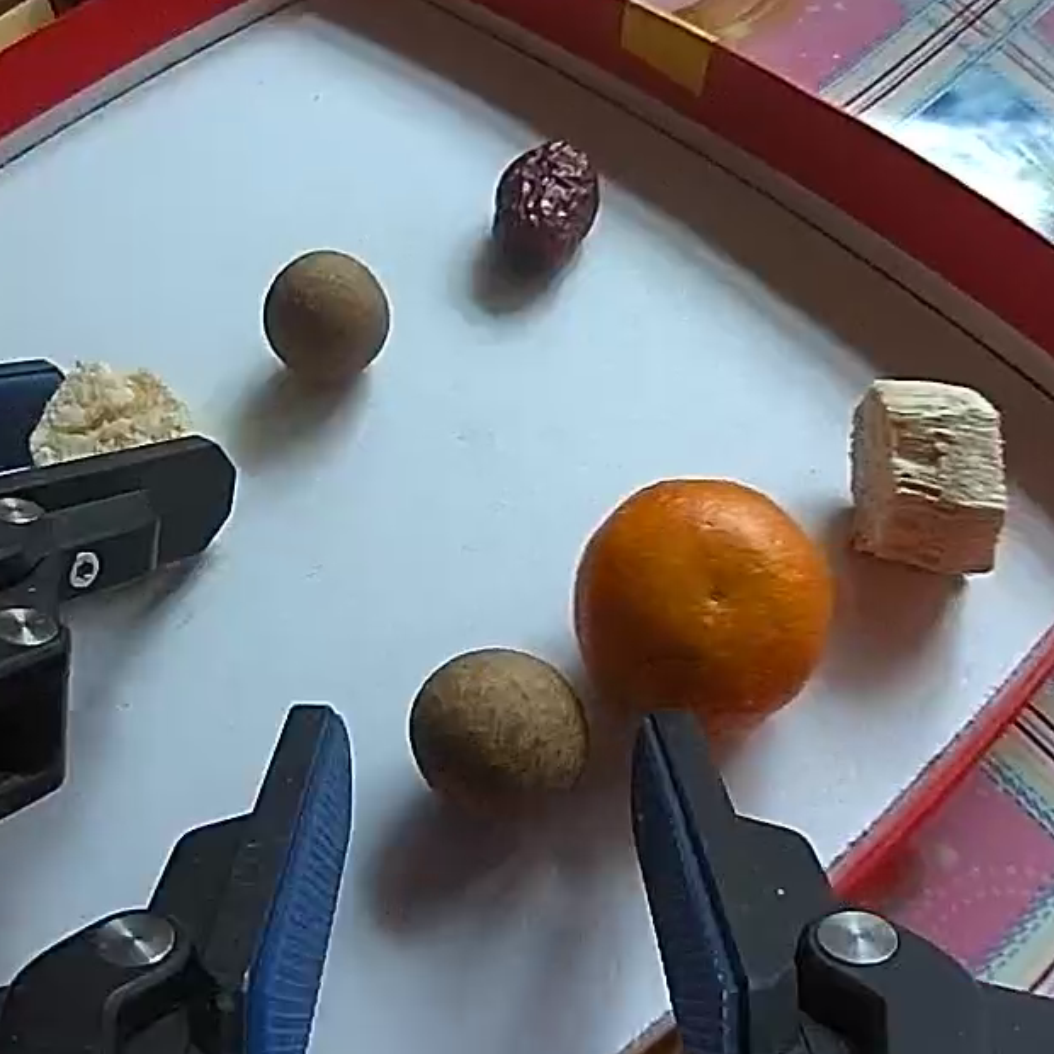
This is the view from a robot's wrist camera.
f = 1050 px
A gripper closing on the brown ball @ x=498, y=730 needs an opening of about 0.022 meters.
